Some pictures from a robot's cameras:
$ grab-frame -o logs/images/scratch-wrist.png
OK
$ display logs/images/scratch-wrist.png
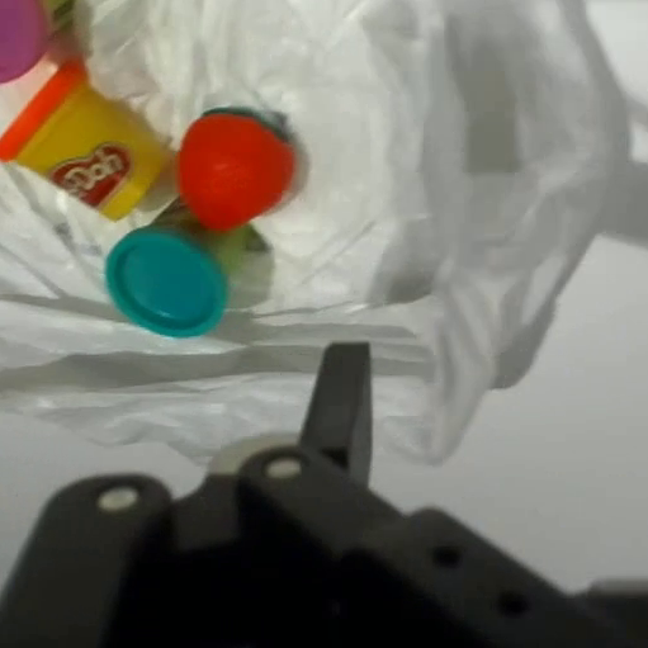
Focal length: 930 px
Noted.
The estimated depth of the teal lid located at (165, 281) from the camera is 37.8 centimetres.
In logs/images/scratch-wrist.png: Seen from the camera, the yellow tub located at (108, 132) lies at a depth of 37.1 centimetres.
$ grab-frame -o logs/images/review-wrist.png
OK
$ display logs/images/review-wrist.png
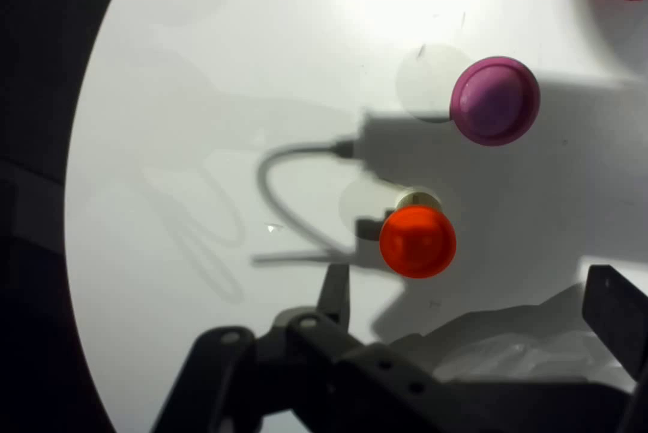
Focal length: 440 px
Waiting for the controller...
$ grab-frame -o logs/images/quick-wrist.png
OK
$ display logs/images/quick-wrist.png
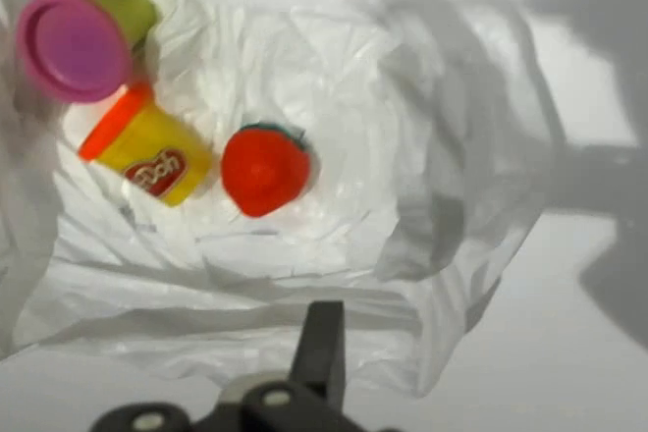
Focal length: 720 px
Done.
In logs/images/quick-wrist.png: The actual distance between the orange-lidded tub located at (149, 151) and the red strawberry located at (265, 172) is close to 6.0 centimetres.
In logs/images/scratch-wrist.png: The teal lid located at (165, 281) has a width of 5.2 centimetres.
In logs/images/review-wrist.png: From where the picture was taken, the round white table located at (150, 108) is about 33.5 centimetres away.
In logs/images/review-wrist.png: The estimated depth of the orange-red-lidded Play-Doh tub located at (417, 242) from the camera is 30.0 centimetres.
